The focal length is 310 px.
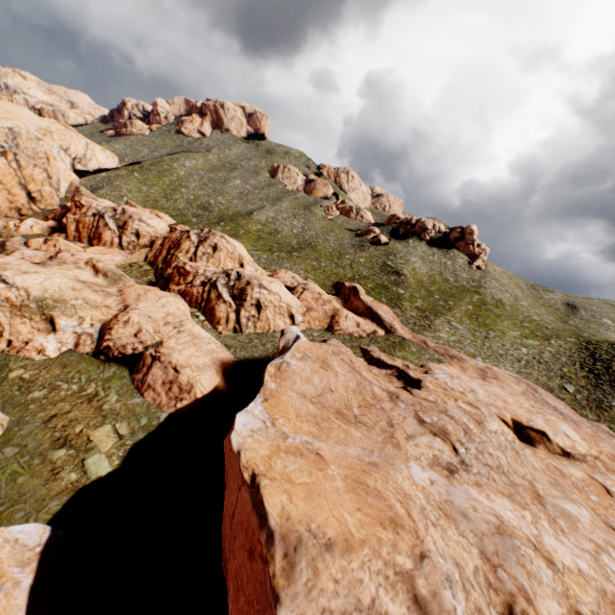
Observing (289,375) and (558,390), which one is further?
(558,390)

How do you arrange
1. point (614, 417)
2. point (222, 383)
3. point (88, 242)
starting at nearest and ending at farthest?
1. point (222, 383)
2. point (614, 417)
3. point (88, 242)

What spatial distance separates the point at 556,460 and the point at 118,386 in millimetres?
36955

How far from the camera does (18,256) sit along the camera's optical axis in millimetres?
43312

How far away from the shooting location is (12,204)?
183 ft

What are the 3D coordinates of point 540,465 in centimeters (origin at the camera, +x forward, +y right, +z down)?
(2248, 1704, 1156)

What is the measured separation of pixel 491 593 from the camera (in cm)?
1233

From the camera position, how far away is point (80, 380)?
27.3 metres

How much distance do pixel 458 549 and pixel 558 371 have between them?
38107mm

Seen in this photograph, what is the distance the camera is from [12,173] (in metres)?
54.3

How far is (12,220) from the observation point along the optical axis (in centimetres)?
5422

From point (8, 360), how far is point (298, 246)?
52473mm

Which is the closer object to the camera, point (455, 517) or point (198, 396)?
point (455, 517)

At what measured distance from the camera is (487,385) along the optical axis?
33.7m

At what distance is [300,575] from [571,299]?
93880 mm

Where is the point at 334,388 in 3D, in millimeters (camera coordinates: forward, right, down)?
(23594, 2101, 6230)

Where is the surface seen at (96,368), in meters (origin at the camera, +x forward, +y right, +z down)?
(28.69, -19.68, 5.69)

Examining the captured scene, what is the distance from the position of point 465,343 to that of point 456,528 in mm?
33190

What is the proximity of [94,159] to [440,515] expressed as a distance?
3976 inches

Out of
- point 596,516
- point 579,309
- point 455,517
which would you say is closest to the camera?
point 455,517

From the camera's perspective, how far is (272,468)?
44.7ft

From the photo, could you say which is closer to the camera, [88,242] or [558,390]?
[558,390]

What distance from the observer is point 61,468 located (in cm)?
2041
